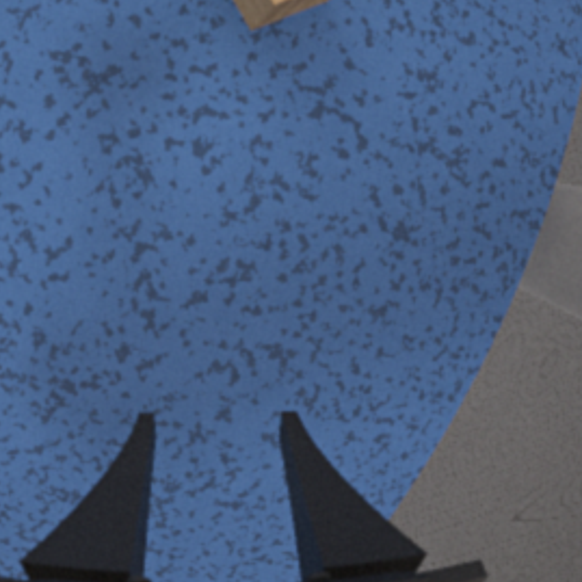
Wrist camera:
What distance is point <217, 544> from the camera at?

The depth is 21.2cm.

Please determine how far apart point <446, 29> and point <102, 81> are.

~13.8cm

Say the depth of point <446, 29>.

I'd say 16.6cm.

